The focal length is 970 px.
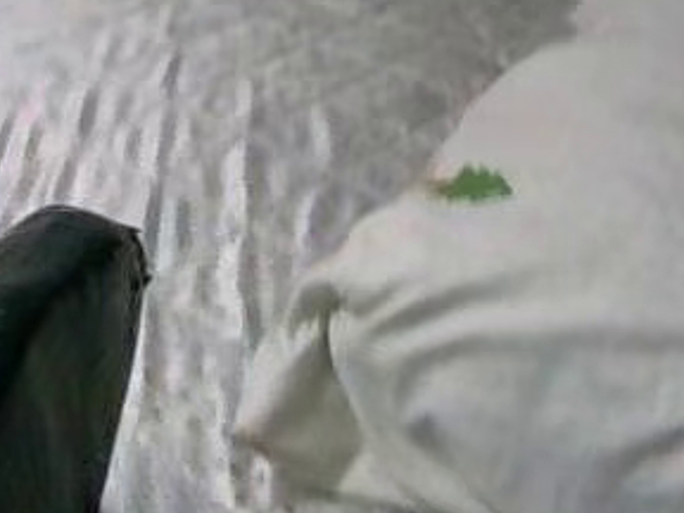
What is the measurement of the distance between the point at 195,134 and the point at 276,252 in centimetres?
18.4

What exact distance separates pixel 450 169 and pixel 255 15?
52.6 centimetres

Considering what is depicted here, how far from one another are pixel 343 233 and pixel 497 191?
0.684 feet

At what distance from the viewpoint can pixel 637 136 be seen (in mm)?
546

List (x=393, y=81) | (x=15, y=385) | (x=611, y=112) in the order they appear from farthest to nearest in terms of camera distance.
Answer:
1. (x=393, y=81)
2. (x=611, y=112)
3. (x=15, y=385)

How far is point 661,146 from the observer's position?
53.6 centimetres

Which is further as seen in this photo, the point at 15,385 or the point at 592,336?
the point at 592,336

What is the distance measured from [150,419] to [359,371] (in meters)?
0.137

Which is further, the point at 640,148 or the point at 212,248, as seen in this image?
the point at 212,248

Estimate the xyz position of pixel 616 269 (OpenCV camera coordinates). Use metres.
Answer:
(0.138, 0.007, 0.480)

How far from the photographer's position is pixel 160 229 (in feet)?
2.392

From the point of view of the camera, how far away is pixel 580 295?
478mm

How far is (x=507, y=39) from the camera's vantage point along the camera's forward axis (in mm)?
995

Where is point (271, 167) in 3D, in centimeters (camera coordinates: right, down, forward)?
(-5.8, -7.4, 79.9)

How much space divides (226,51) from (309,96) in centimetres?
12.3

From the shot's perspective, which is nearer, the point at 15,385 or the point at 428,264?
the point at 15,385

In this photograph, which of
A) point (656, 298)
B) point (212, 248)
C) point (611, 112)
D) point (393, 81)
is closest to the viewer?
point (656, 298)

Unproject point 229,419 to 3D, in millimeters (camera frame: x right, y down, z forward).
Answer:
(-66, 96, 584)

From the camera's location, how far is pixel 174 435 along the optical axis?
572 millimetres

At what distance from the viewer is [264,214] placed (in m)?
0.745

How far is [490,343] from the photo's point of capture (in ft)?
1.602

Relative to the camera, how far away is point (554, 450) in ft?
1.549

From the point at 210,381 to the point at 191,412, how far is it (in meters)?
0.026
